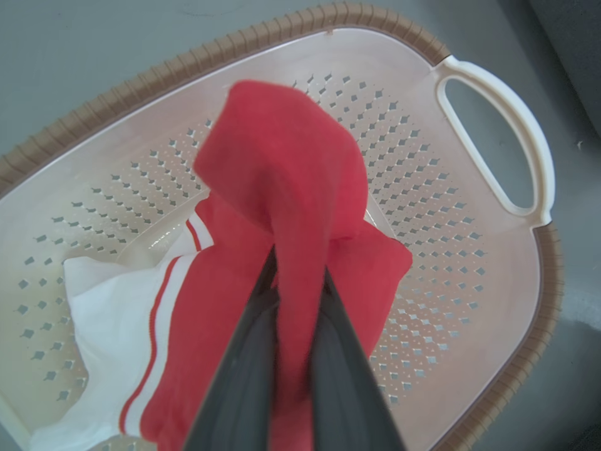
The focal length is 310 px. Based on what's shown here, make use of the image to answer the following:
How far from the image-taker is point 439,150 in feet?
0.761

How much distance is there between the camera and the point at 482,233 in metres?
0.227

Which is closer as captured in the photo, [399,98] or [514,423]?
[399,98]

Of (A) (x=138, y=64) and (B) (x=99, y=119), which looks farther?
(A) (x=138, y=64)

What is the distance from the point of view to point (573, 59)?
348 mm

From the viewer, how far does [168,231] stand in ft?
0.833

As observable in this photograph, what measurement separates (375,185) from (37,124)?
1.043 feet

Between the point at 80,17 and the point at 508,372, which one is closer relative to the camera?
the point at 508,372

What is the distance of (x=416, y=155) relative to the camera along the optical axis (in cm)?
25.0

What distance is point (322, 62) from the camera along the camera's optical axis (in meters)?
0.203

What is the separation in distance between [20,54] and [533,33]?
596 mm

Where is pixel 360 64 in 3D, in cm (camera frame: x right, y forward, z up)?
(4.1, 20.9, 10.9)

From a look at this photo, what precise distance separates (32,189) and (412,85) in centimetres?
23.3

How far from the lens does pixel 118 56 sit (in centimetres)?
28.8

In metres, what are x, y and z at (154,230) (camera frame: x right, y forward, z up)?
(-0.118, 0.243, -0.004)

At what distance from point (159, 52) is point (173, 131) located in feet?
0.577

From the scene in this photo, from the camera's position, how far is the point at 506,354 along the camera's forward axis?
17.7 centimetres
